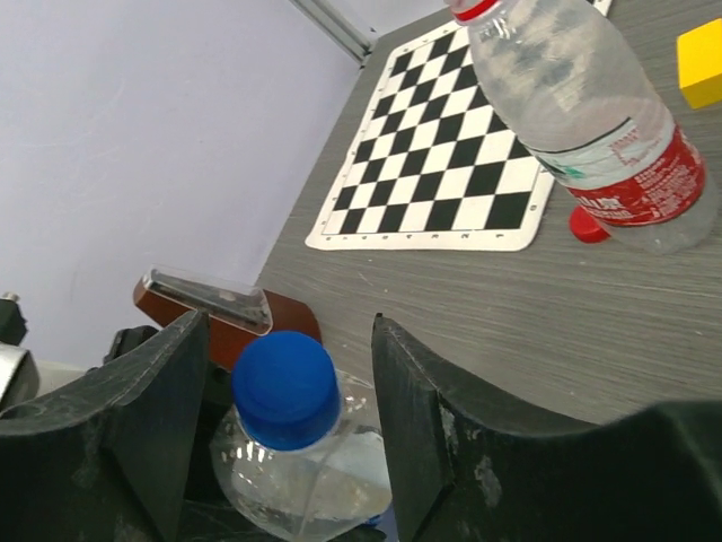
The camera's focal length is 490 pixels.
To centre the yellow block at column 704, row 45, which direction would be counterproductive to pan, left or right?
Left.
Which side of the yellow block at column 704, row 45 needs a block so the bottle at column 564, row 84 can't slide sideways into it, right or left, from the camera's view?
Left.
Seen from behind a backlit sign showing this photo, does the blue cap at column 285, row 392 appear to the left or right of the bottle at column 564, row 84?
Right.
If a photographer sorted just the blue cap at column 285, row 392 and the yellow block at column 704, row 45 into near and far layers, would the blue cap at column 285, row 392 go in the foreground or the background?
The foreground.
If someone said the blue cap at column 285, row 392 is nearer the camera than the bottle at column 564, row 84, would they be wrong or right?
Right.
